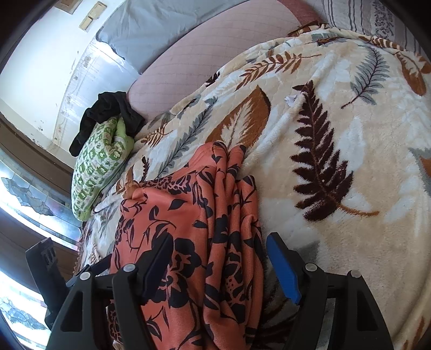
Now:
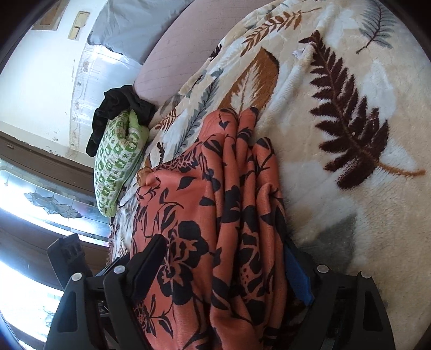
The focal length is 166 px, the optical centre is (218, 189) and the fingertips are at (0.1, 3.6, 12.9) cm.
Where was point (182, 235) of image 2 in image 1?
[178, 249]
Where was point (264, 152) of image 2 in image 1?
[248, 188]
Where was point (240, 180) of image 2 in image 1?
[228, 209]
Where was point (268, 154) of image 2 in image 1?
[252, 190]
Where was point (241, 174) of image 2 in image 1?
[228, 204]
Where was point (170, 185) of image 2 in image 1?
[160, 204]
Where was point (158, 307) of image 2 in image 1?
[145, 313]
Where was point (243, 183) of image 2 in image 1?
[229, 212]
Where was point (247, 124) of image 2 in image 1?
[236, 161]
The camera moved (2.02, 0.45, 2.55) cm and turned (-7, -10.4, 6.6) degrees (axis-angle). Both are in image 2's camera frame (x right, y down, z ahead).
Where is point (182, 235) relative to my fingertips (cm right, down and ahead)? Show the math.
Match in image 1: (178, 249)
Lens distortion: small
Without the rotation = (178, 249) rotated by (7, 10.4, -6.6) degrees = (215, 228)
Parallax in x = 215 - 182 = 33 px
Pixels from centre = 215 - 218 = -3 px
Depth = (focal length * move right - pixels from centre * move ahead) / parallax = (166 * 2.02 - (-3) * 2.55) / 33 = (335.32 - (-7.65)) / 33 = 342.97 / 33 = 10.4 cm
Right of the camera: about -2.4 cm
Down from the camera: about 3.0 cm
Offset = (right, down, depth) - fingertips = (-2.4, 3.0, 10.4) - (0.1, 3.6, 12.9) = (-2.5, -0.6, -2.5) cm
Would closing now pinch that exact spot? maybe
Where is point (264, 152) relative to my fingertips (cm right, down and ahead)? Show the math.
Match in image 1: (248, 188)
Lens distortion: too large to triangulate
Depth: about 12.6 cm
Right of the camera: about 3.7 cm
Down from the camera: about -3.0 cm
Offset = (right, down, depth) - fingertips = (3.7, -3.0, 12.6) - (0.1, 3.6, 12.9) = (3.6, -6.6, -0.3) cm
Would closing now pinch that exact spot? no
